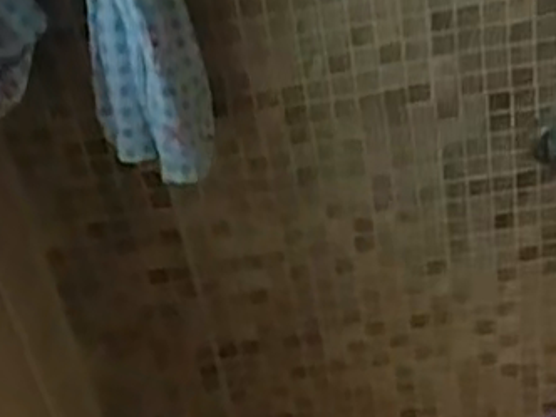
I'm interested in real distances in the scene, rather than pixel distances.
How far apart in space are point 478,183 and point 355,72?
0.207m

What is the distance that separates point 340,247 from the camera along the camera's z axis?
1152 millimetres

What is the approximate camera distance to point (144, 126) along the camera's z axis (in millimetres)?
912

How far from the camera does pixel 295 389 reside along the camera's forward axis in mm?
1296

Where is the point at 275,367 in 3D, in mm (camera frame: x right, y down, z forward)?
(-3, 197, 1275)

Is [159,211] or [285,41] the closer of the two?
[285,41]

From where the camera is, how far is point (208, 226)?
113.0cm

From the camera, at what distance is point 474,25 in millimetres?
995

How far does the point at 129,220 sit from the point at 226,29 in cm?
27.7

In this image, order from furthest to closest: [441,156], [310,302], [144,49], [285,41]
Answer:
[310,302]
[441,156]
[285,41]
[144,49]

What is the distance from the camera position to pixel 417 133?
3.498 ft

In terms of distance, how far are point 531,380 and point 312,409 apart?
0.277 meters

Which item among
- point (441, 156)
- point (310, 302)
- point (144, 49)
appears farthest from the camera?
point (310, 302)

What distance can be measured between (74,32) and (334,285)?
1.427 feet

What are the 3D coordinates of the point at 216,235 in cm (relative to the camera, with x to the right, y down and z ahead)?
(-6.8, 3.0, 113.8)

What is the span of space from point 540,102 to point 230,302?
0.420 metres

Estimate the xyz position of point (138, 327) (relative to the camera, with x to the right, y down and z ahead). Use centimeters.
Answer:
(-16.6, 14.1, 121.6)

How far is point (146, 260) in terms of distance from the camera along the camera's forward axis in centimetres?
114.9

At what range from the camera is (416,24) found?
3.240 feet

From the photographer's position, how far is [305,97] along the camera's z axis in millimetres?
1022

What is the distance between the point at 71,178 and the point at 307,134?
252 millimetres

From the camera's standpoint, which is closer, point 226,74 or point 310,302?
point 226,74

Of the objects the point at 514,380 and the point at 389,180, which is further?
the point at 514,380
